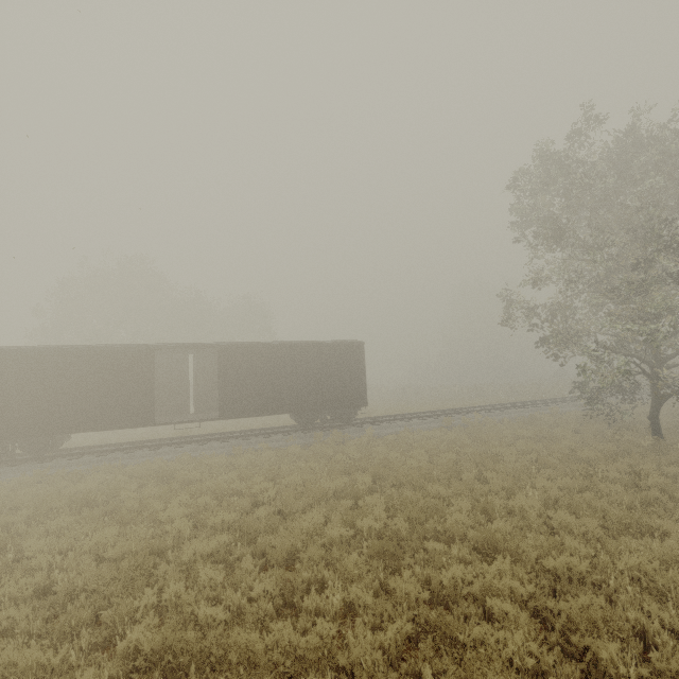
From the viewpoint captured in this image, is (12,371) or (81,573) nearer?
(81,573)

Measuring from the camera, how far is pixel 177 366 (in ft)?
62.8

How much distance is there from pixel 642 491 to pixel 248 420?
903 inches

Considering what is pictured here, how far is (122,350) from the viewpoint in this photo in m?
15.4

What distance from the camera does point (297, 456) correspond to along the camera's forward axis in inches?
557

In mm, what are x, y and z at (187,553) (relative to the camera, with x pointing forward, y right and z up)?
(6699, -3004, -4218)

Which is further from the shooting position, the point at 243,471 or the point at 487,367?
the point at 487,367

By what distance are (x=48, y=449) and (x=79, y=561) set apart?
10.9 m

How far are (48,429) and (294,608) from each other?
1427 cm

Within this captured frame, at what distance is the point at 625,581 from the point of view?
17.2 feet

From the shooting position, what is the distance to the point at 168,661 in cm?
430

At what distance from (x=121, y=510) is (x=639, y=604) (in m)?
10.9

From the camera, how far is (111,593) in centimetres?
577

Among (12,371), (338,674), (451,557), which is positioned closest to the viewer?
(338,674)

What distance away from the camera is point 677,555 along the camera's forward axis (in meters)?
5.74

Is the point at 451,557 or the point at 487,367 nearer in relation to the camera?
the point at 451,557

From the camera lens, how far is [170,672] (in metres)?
4.26

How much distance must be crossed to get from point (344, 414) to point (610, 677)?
15862 millimetres

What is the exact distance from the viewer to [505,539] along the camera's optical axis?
6301mm

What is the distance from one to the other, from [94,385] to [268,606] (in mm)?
13812

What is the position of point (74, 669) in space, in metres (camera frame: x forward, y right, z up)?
(4.04, -3.15, -3.93)

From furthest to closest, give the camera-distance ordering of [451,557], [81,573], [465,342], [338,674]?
[465,342], [81,573], [451,557], [338,674]
